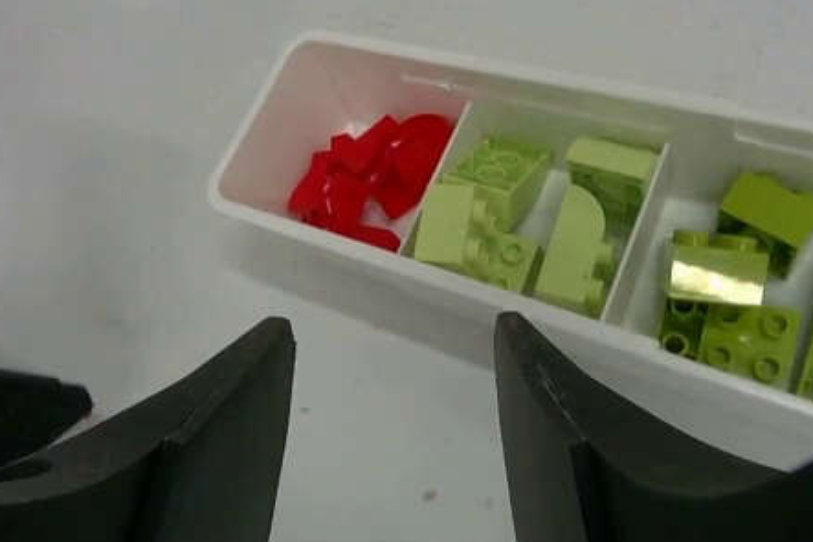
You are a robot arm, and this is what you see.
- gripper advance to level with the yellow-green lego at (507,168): 14.5cm
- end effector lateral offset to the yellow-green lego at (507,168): 4.5cm to the right
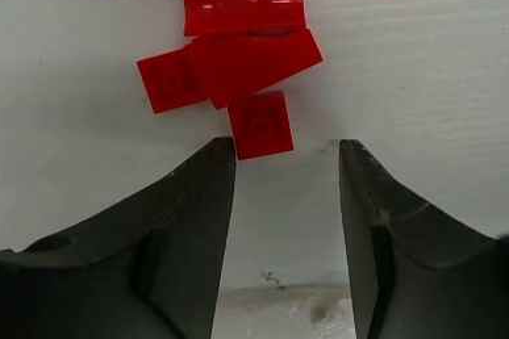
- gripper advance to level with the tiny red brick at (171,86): 1.2cm
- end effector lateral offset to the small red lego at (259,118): 0.9cm to the left
